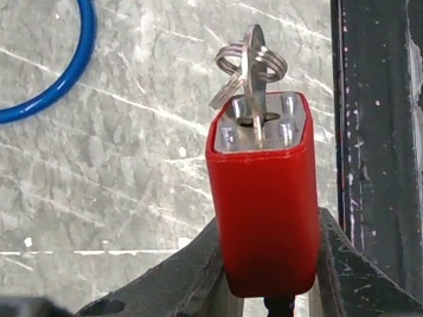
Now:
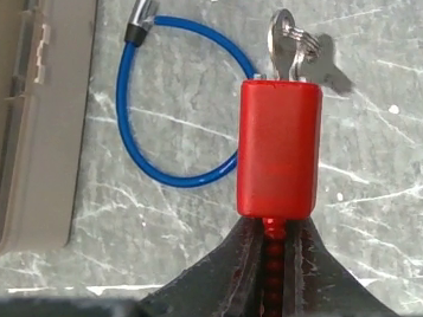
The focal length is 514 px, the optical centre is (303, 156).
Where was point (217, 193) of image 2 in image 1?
[20, 136]
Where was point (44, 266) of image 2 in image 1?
out of view
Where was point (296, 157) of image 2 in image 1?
moved
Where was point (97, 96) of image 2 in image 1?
out of view
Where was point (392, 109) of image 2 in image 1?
hidden
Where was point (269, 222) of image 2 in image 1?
on the gripper
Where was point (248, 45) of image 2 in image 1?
out of view
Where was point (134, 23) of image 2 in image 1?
out of view
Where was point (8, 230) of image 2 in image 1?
out of view
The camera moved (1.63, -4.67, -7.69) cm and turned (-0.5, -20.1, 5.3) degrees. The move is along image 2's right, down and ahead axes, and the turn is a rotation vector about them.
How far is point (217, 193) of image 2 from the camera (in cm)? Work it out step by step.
Same point in image 1: (20, 136)
Lens distortion: small
Without the rotation = (20, 136) rotated by (0.5, 20.1, -5.3) degrees = (223, 149)
Parallax in y = 149 − 193 = -44 px
Pixels from centre = 149 − 156 = -7 px
Depth = (focal length × move down − pixels from centre × move ahead) ÷ parallax = (514 × (-4.67) − (-7) × (-7.69)) ÷ (-44) = (-2400.38 − 53.83) ÷ (-44) = -2454.21 ÷ (-44) = 55.8 cm
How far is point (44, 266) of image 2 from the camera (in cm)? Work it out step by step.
Same point in image 1: out of view, so can't triangulate
Depth by eye ≈ 60.3 cm
